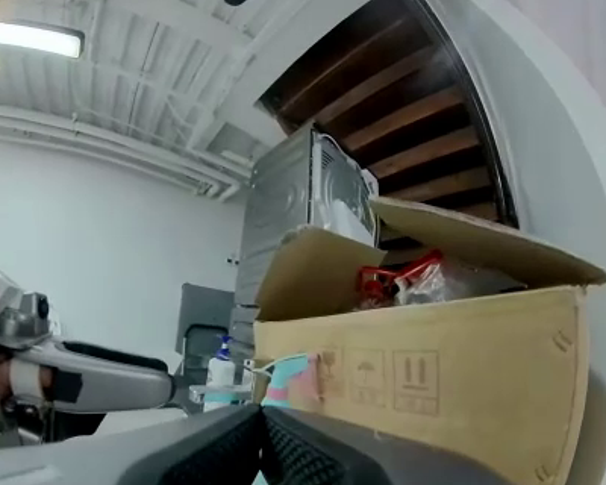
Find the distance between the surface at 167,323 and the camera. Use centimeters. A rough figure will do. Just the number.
195
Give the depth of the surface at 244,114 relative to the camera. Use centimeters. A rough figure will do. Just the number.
173
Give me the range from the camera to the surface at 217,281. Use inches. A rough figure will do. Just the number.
98
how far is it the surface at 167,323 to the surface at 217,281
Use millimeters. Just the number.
747
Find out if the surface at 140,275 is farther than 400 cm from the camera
No
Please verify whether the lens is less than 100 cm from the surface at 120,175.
No
